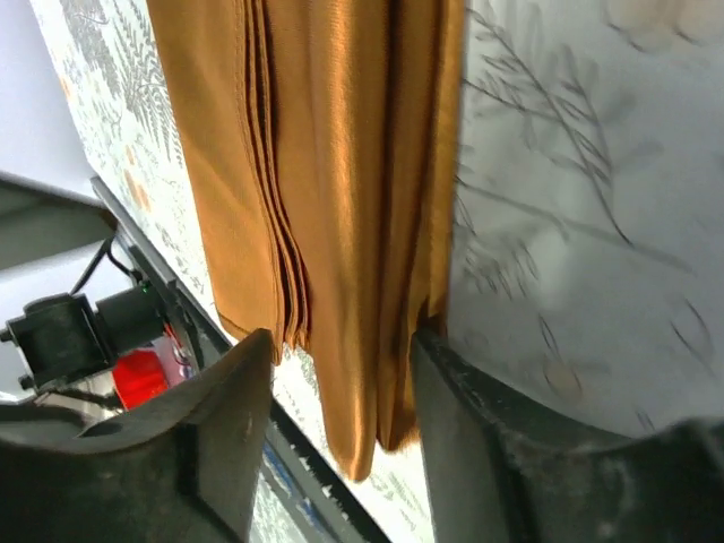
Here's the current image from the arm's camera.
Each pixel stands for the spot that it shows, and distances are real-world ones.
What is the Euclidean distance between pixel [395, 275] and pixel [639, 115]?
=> about 6.8 centimetres
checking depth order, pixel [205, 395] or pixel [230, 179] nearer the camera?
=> pixel [205, 395]
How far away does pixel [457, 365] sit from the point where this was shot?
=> about 10.9 centimetres
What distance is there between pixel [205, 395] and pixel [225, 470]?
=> about 1.4 centimetres
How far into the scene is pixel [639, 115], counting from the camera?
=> about 7.8 centimetres
